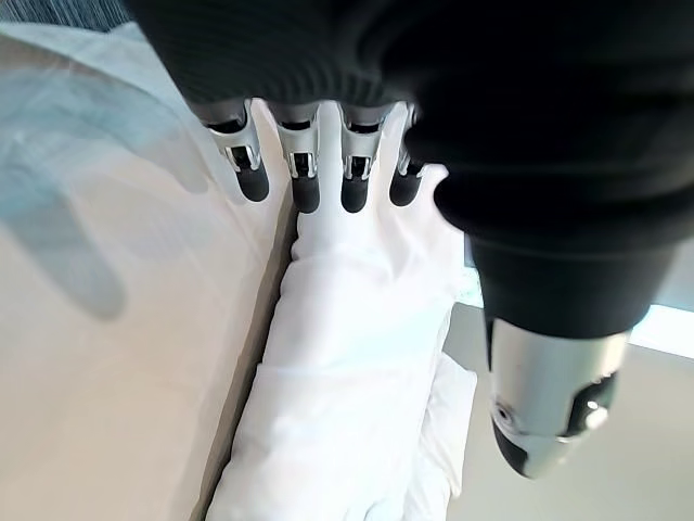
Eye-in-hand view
Prompt: Calculate the distance from the surface at 181,258 to the surface at 369,149. (in cm)
Response: 15.4cm

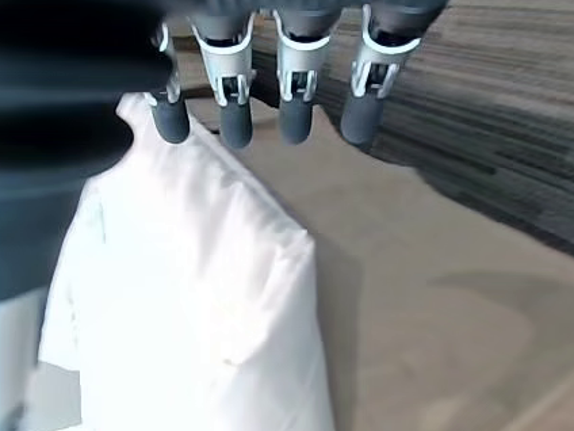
Prompt: Calculate the distance from the surface at 543,330 to the surface at 46,285. (in cm)
Response: 34.1cm

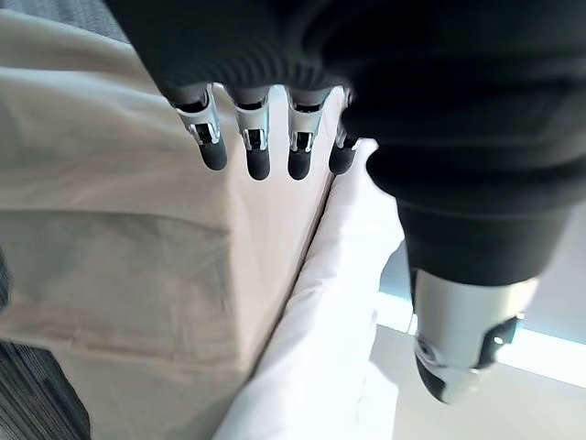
Prompt: Calculate the distance from the surface at 447,129 to the surface at 309,92. (in cm)
Response: 7.5cm

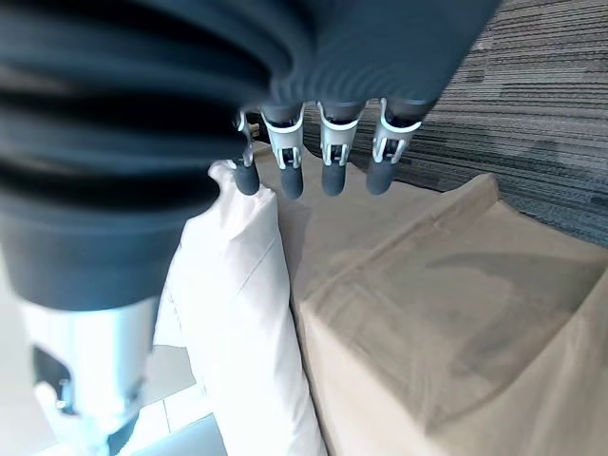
Prompt: Calculate the distance from the surface at 559,149 to the surface at 459,218. (in cm)
Response: 28.5cm

